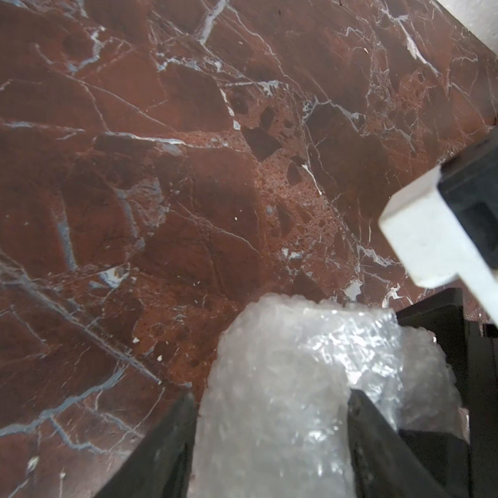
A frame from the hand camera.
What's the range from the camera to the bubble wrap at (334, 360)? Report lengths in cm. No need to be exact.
11
